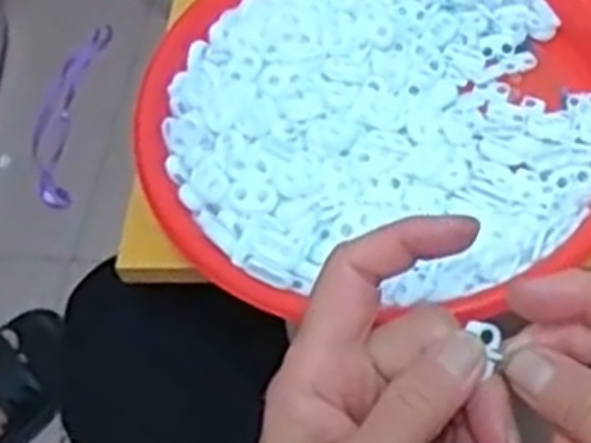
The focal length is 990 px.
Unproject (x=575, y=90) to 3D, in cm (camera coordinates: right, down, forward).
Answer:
(13.9, -6.5, 47.6)

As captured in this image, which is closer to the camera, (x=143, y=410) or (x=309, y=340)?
(x=309, y=340)

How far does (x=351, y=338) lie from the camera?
0.317m

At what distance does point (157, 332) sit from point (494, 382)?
257mm

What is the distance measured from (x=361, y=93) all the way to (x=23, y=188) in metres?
0.699

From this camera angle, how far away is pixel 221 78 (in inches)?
18.78

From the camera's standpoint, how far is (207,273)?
1.484 feet

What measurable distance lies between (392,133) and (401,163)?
1.6 centimetres

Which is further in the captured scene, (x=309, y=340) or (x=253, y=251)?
(x=253, y=251)

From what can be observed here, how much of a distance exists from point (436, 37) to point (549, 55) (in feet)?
0.195

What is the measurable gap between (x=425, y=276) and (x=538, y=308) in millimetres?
119

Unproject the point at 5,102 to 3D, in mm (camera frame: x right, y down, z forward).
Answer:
(-323, -135, 1144)

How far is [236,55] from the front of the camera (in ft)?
1.569

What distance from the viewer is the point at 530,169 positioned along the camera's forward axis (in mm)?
449

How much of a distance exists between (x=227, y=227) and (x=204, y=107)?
0.064m

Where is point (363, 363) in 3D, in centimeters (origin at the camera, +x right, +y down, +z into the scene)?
(2.2, 4.5, 31.8)

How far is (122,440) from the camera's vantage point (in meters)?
0.524

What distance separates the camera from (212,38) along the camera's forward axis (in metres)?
0.492

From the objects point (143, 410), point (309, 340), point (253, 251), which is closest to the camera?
point (309, 340)

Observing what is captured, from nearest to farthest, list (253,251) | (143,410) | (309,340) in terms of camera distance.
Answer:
(309,340) < (253,251) < (143,410)

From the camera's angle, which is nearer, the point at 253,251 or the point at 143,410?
the point at 253,251

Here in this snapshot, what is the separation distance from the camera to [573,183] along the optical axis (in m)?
0.442

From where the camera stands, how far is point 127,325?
1.733 ft
